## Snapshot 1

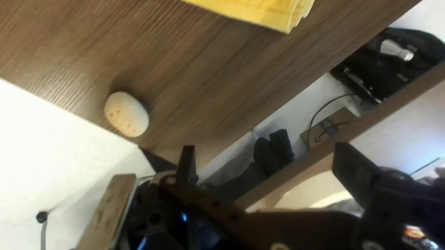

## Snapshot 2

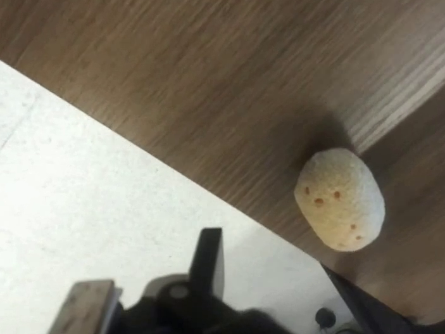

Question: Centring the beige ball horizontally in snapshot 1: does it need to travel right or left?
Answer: Right

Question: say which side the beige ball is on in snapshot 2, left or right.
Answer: Right

